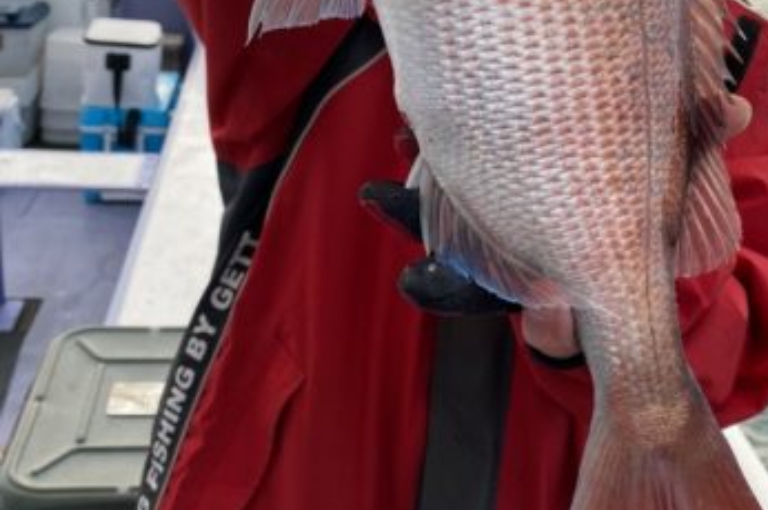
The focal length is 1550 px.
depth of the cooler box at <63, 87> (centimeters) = 278
